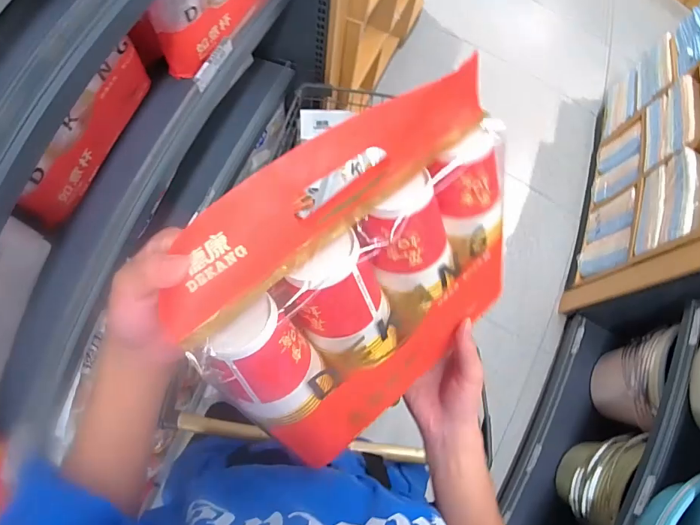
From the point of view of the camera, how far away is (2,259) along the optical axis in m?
0.519

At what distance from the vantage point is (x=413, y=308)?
0.374 metres

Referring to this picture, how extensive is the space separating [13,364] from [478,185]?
0.689 metres

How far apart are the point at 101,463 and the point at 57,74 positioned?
1.233 ft

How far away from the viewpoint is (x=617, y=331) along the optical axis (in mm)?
1510

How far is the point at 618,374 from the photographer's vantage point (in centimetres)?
140.2

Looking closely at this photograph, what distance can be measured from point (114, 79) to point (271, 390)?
1.774 ft

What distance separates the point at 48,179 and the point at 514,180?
180.5cm

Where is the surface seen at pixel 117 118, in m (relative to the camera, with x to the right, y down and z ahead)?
(-0.359, -0.241, 0.646)

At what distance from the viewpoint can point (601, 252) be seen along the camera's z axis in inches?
64.56

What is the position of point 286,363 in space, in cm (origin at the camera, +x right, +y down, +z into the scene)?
(-4.4, 7.0, 31.5)

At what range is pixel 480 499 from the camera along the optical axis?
43.4 cm

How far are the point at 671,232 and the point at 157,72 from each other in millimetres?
1406

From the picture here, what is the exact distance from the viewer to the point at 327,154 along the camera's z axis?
0.282m

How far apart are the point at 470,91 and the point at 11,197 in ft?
1.358

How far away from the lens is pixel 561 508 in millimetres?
1456

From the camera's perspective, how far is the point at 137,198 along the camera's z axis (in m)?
0.651

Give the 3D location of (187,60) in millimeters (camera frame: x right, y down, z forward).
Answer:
(-253, -338, 674)
